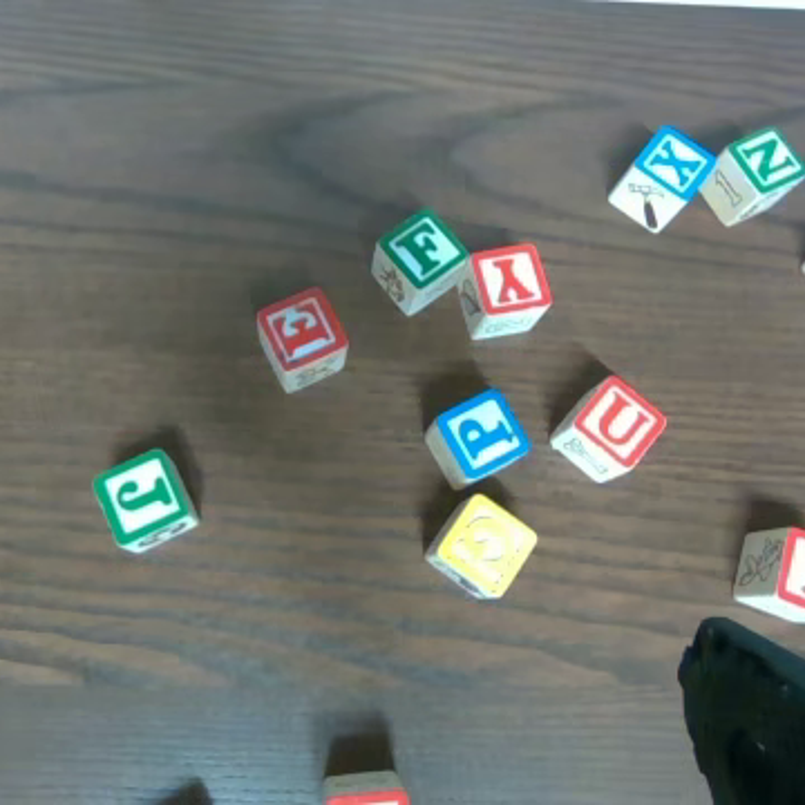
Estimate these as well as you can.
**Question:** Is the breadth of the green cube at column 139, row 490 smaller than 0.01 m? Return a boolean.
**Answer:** false

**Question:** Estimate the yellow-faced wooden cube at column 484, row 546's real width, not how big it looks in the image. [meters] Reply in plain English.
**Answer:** Width-wise, the yellow-faced wooden cube at column 484, row 546 comes in at 0.032 m.

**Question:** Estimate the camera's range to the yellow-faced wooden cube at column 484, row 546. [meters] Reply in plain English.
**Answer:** The yellow-faced wooden cube at column 484, row 546 has a depth from the camera of 0.283 m.

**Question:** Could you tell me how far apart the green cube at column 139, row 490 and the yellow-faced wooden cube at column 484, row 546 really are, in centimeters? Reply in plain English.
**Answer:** The Euclidean distance from the green cube at column 139, row 490 to the yellow-faced wooden cube at column 484, row 546 measures 13.6 cm.

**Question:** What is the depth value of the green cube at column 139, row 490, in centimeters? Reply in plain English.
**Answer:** The green cube at column 139, row 490 sits 28.3 cm from the camera.

